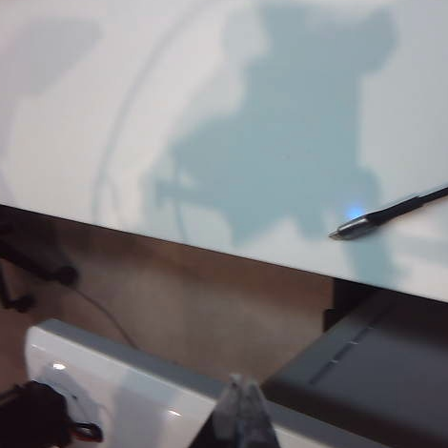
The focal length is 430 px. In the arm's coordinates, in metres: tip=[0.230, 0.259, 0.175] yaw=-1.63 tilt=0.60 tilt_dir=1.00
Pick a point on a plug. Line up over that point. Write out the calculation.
Plug: at (370, 220)
Going straight down, the gripper lands at: (417, 232)
Error right in the image ≈ -0.022 m
Error up in the image ≈ 0.005 m
Image right, in the arm's axes = (cos(yaw), sin(yaw)) = (cos(-1.63), sin(-1.63)) = (-0.059, -0.998)
Image up, in the arm's axes = (-sin(yaw), cos(yaw)) = (0.998, -0.059)
Move = error right × image right + error up × image up = -0.022 × (-0.059, -0.998) + 0.005 × (0.998, -0.059) = (0.006, 0.022) m
Target = tip + move = (0.230, 0.259) + (0.006, 0.022) = (0.236, 0.281) m
Length of the move = √(0.006² + 0.022²) = 0.023 m
Lined up before the move (within 0.02 m)? 0.023 ≥ 0.02, so no
